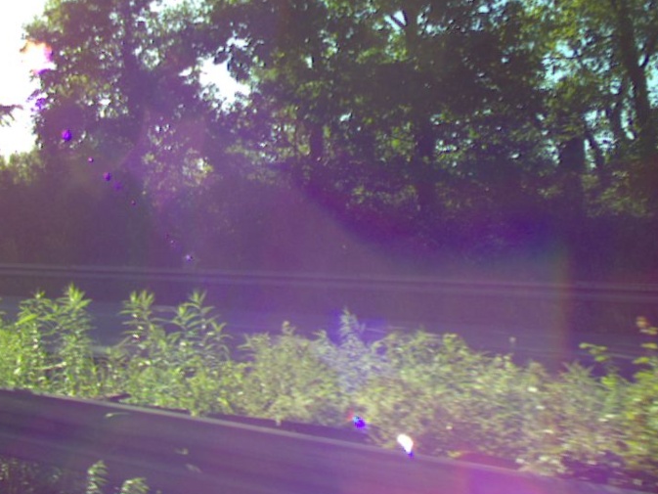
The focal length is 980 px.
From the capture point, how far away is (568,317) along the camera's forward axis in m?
17.0

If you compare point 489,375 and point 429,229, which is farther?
point 429,229

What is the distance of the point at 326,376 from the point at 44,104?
804 inches

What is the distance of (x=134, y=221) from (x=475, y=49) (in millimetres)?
10913

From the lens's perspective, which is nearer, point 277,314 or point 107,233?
point 277,314

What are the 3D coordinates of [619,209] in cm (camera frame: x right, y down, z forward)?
(576, -77, 2140)

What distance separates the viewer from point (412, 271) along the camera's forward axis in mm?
21942

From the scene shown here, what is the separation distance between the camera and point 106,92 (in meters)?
26.8

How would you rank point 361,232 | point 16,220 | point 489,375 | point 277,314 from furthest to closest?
point 16,220, point 361,232, point 277,314, point 489,375

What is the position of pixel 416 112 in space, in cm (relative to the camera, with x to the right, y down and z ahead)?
(178, -282, 2147)

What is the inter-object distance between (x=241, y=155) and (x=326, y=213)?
24.0ft

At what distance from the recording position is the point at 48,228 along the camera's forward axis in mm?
27846

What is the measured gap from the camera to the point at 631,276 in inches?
780

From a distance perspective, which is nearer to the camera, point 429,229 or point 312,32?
point 312,32

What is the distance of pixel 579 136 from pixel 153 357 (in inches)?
664

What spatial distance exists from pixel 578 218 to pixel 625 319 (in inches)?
187

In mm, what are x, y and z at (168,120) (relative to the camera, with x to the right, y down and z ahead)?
(-4786, -3669, 28756)

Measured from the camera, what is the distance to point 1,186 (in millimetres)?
30221

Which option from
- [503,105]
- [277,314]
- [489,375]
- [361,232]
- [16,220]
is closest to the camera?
[489,375]

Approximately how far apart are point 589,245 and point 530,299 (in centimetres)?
351

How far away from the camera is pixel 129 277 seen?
22217mm

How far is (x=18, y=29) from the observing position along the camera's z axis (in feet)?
90.1

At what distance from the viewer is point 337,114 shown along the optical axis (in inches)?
871
